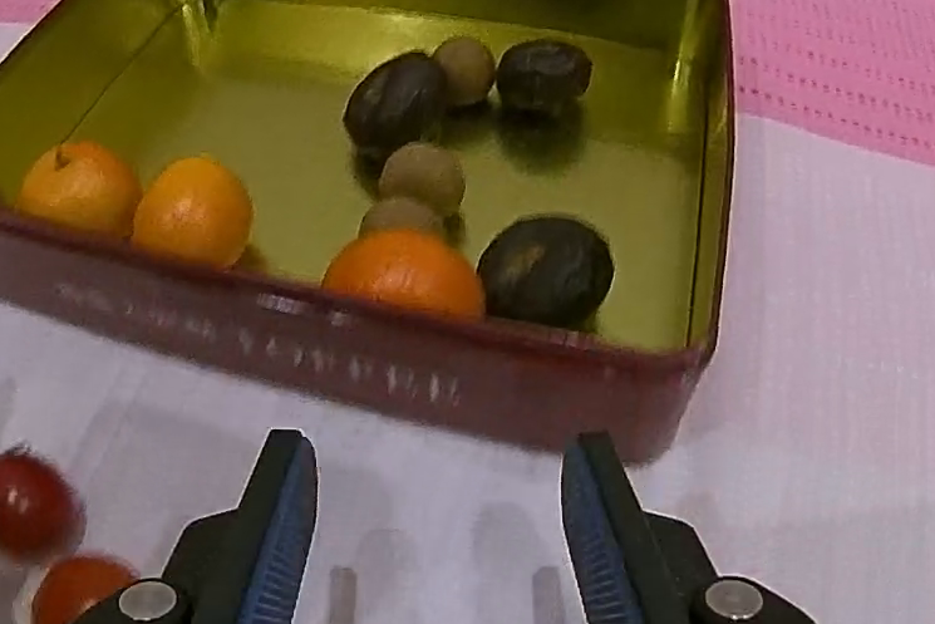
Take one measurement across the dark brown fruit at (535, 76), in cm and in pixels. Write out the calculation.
Physical span ≈ 3.2 cm
Edge pixels: (496, 76), (590, 76)
Apparent span = 590 - 496 = 94 px
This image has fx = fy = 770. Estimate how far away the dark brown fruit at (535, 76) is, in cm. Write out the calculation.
Distance = focal length · physical span / apparent span = 770 · 3.2 / 94 = 26.2 cm
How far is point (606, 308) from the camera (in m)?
0.218
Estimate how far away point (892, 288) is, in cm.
21.7
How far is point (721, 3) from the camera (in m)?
0.237
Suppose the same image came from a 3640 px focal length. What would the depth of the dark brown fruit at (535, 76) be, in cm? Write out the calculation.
Distance = focal length · physical span / apparent span = 3640 · 3.2 / 94 = 123.9 cm
